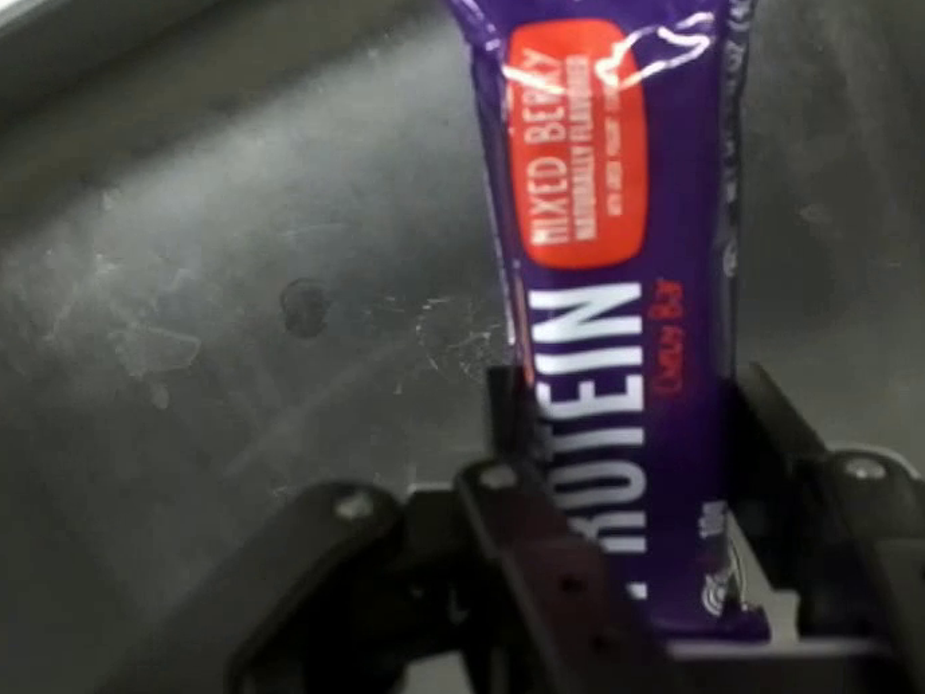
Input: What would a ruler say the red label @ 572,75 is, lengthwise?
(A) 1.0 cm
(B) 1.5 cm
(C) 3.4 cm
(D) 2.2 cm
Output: C
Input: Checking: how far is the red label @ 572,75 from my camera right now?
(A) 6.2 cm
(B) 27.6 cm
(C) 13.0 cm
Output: C
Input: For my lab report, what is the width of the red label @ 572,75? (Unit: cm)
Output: 1.9 cm
